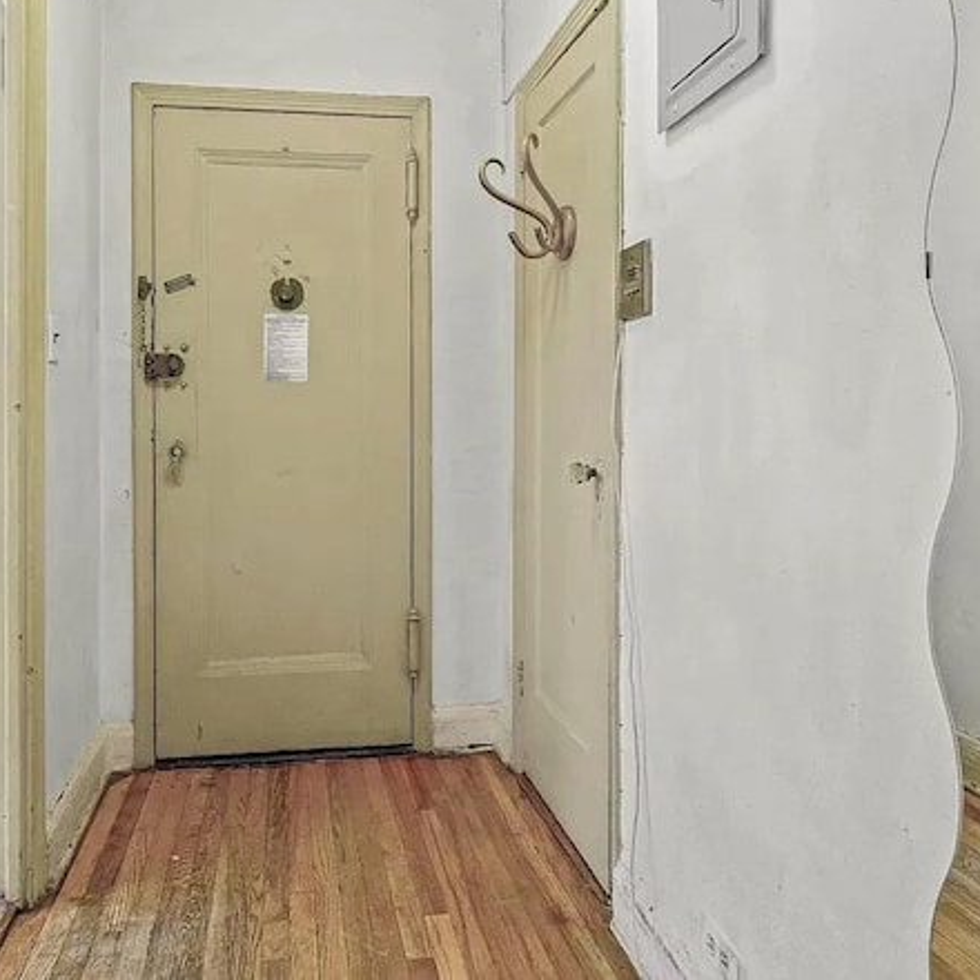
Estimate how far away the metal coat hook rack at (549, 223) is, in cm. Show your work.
Edges: (520, 147), (572, 254)
Physical span ≈ 27.7 cm
Span in the image = √((572 - 520)² + (254 - 147)²) = 119 px
Focal length ≈ 910 px
Distance = focal length × physical span / span in the image = 910 × 27.7 / 119 = 211.8 cm
